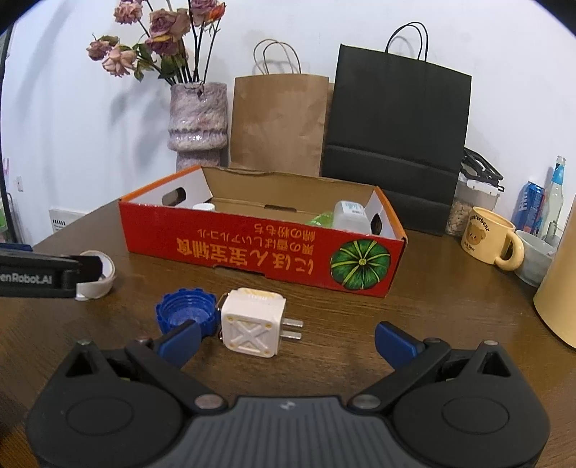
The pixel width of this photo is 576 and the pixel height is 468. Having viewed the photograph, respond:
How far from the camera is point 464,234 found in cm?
41.7

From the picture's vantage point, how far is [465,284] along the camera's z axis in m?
0.312

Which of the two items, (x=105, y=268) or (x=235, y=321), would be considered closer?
(x=235, y=321)

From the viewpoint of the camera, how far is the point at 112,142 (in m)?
0.637

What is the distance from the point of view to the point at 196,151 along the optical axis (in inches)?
19.50

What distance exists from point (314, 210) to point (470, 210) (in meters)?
0.312

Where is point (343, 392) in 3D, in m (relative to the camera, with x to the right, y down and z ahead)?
(0.038, 0.094, 0.170)

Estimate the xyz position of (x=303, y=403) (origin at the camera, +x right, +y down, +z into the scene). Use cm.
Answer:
(0.3, 3.3, 5.6)

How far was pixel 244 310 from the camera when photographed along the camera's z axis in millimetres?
181

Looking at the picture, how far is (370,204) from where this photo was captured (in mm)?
424

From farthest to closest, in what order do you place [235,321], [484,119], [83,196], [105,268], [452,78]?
[83,196] > [484,119] > [452,78] > [105,268] > [235,321]

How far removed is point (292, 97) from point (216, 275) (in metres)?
0.382

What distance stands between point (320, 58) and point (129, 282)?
547 mm

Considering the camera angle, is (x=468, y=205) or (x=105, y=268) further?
(x=468, y=205)

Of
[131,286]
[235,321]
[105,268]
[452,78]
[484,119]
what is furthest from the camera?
[484,119]

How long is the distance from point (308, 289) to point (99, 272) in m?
0.198

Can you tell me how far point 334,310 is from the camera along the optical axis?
0.819ft

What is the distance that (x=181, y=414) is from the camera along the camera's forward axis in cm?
4.9

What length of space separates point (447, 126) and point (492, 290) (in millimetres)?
286

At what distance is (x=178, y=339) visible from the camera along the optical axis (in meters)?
0.105

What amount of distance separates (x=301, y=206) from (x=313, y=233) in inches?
9.17

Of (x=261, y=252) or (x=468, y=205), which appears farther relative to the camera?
(x=468, y=205)

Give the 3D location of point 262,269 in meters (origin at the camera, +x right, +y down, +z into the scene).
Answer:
(-0.028, 0.010, 0.279)
